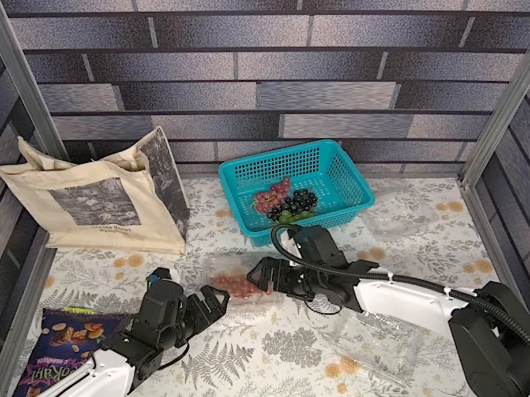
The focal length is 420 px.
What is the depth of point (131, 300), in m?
0.982
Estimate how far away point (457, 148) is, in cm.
121.3
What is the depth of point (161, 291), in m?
0.678
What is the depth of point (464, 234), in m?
1.110
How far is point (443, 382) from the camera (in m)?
0.866
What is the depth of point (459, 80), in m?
1.043
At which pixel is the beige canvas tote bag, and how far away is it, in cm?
(135, 199), 94.9 cm
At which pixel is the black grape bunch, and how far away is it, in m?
(300, 200), 1.133 m
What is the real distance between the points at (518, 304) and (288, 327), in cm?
51.6
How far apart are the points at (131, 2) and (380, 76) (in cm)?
60.7
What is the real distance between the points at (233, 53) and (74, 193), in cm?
48.9
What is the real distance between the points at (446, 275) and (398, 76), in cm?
50.7
